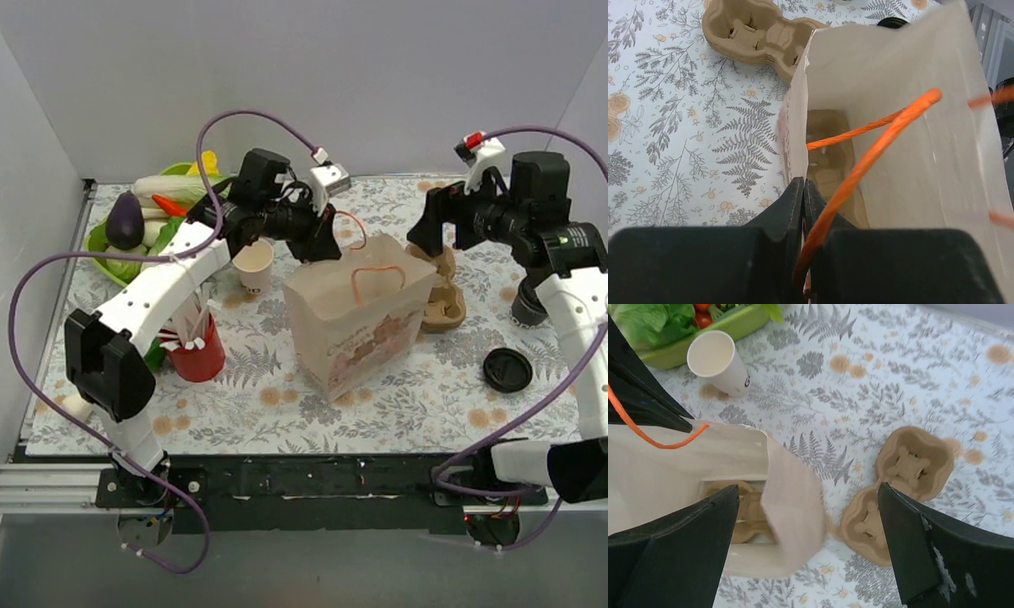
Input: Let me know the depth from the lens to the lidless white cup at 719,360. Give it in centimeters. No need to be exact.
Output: It's roughly 48 cm from the lens.
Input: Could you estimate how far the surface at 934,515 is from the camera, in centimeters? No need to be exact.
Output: 10 cm from the camera.
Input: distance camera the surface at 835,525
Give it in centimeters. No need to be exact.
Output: About 44 cm from the camera.
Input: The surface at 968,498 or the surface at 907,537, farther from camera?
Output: The surface at 968,498.
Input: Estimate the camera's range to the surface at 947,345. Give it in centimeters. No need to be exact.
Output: Maybe 48 cm.
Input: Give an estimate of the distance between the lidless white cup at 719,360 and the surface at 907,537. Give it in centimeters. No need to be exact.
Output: 48 cm or so.
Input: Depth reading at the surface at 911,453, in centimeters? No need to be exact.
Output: That's 42 cm.
